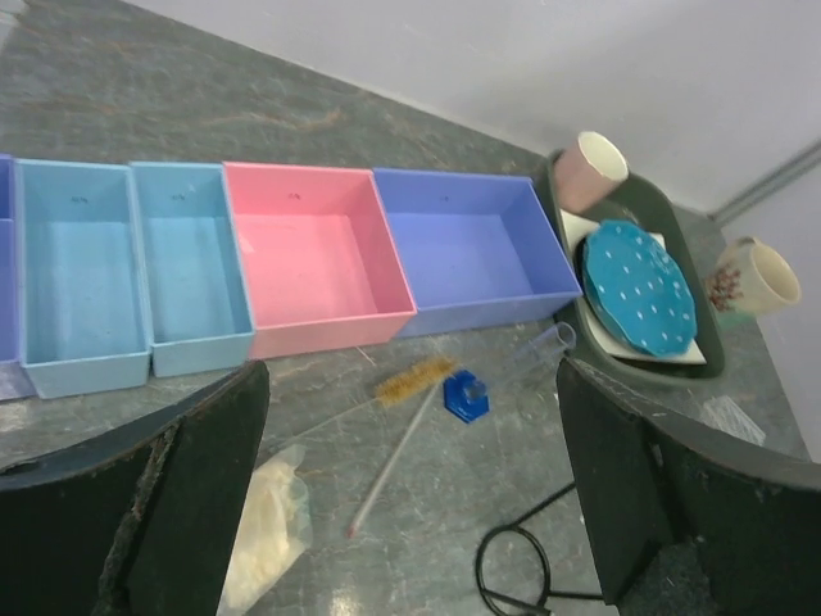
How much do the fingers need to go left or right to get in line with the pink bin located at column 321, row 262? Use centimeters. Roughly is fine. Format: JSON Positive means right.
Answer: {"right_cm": -10}
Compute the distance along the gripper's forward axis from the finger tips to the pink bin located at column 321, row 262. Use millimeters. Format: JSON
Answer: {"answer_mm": 298}
